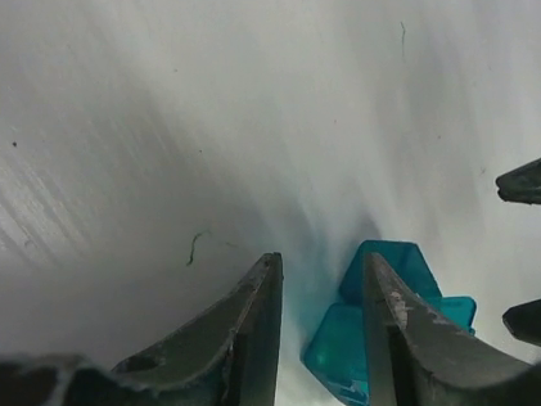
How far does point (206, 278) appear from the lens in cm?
13.8

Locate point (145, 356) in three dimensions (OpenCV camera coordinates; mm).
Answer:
(-19, 23, 79)

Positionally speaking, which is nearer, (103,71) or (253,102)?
(103,71)

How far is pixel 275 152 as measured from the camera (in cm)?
15.5

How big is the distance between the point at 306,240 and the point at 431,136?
0.100m

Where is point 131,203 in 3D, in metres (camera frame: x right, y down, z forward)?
(-0.032, 0.000, 0.121)

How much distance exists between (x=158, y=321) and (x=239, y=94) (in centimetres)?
6.5

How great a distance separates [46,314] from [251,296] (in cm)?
4.2

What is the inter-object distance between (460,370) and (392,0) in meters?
0.174

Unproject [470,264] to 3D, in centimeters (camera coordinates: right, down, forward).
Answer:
(11.2, 3.4, 27.1)

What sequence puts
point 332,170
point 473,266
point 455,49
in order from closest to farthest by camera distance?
point 332,170 → point 455,49 → point 473,266

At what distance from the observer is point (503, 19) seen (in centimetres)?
29.7

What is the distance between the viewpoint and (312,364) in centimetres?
16.4

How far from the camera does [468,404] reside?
44mm

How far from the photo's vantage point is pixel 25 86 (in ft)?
0.339

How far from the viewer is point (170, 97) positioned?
127 mm

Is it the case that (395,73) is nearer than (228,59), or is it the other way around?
(228,59)

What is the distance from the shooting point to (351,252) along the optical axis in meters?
0.186

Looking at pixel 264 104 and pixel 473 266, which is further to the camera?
pixel 473 266

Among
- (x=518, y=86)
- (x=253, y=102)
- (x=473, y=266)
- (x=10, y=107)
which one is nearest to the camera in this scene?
(x=10, y=107)

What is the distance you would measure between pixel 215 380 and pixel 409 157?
17.2 cm

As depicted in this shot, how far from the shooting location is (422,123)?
8.79 inches

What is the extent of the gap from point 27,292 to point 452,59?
21.7 cm
